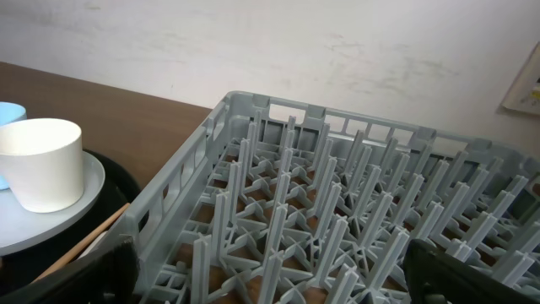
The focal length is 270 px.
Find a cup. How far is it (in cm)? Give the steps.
Pixel: (40, 142)
Edges: (41, 118), (41, 212)
Span in pixels = 212 − 118 = 94 px
Physical span ≈ 10.2 cm
Depth = focal length × physical span / span in pixels = 270 × 10.2 / 94 = 29.3 cm
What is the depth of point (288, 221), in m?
0.33
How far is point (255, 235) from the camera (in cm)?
30.5
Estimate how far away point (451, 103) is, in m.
0.54
